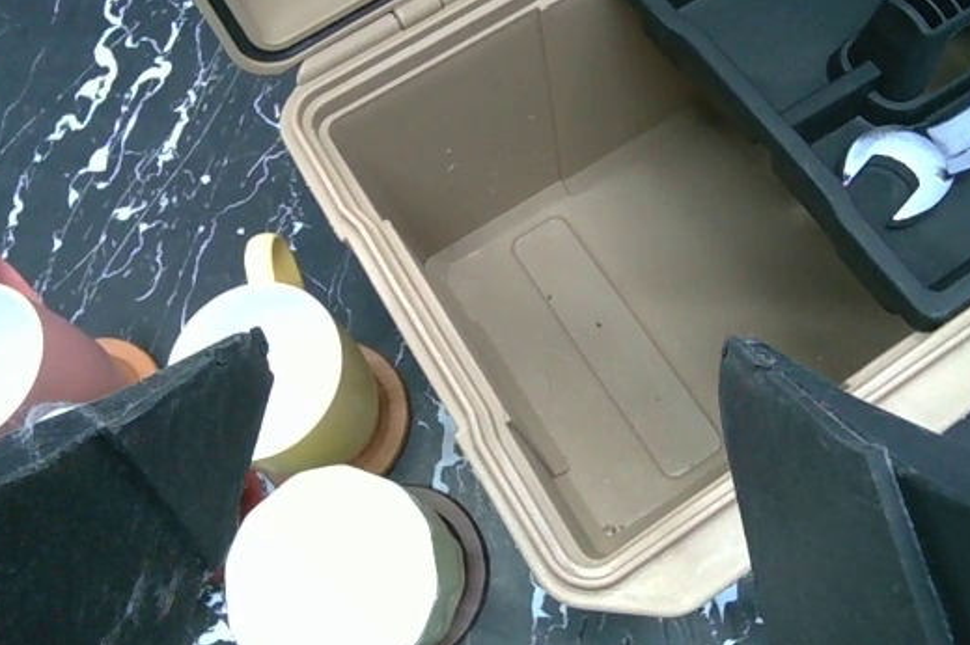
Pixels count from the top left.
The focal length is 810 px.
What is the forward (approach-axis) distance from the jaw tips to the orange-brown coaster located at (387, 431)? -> about 13.0 cm
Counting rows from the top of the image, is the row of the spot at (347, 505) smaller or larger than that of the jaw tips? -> larger
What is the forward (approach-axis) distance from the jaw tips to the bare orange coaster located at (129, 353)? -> about 18.3 cm
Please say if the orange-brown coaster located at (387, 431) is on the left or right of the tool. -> left
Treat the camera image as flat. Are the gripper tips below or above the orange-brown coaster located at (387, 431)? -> above
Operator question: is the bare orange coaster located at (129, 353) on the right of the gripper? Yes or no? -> no
